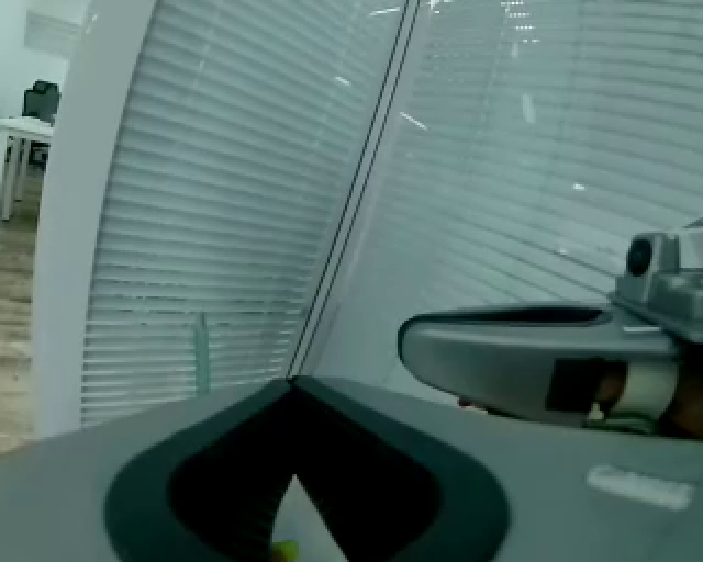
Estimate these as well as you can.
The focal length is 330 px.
**Question:** which one is more distant the point at (258, 354) or the point at (477, 205)
A: the point at (477, 205) B: the point at (258, 354)
**Answer:** B: the point at (258, 354)

**Question:** which one is more distant the point at (543, 416) or the point at (211, 249)
A: the point at (211, 249) B: the point at (543, 416)
**Answer:** A: the point at (211, 249)

**Question:** which one is more distant the point at (550, 361) or the point at (365, 240)
A: the point at (550, 361) B: the point at (365, 240)
**Answer:** B: the point at (365, 240)

**Question:** please estimate depth for the point at (82, 165)
A: 27.2cm B: 45.9cm C: 131.1cm D: 77.6cm
**Answer:** A: 27.2cm

